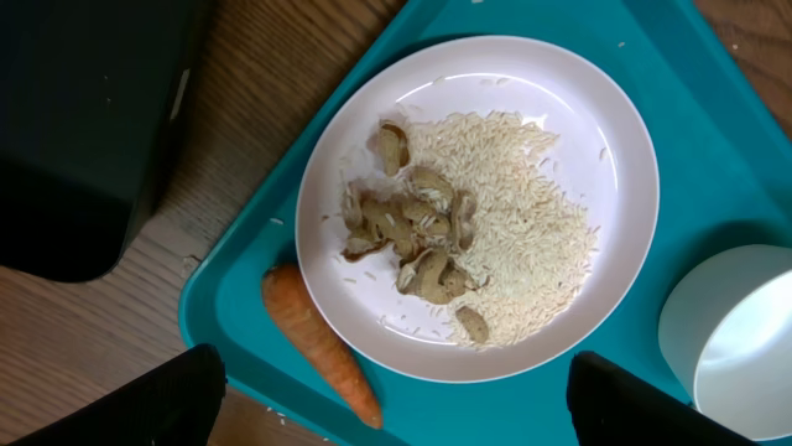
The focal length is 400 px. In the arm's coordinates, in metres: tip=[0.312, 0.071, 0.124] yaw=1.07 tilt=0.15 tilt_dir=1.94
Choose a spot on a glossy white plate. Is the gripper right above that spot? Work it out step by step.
Glossy white plate: at (606, 149)
Going straight down, the gripper lands at: (374, 220)
Offset right in the image ≈ 0.122 m
Offset up in the image ≈ 0.033 m
Image right, in the arm's axes = (cos(yaw), sin(yaw)) = (cos(1.07), sin(1.07)) = (0.480, 0.877)
Image up, in the arm's axes = (-sin(yaw), cos(yaw)) = (-0.877, 0.480)
Move = offset right * image right + offset up * image up = 0.122 * (0.480, 0.877) + 0.033 * (-0.877, 0.480) = (0.030, 0.123) m
Goal = tip + move = (0.312, 0.071) + (0.030, 0.123) = (0.342, 0.194) m
Length of the move = sqrt(0.030^2 + 0.123^2) = 0.127 m
Lined up (within 0.02 m)? 0.127 >= 0.02, so no
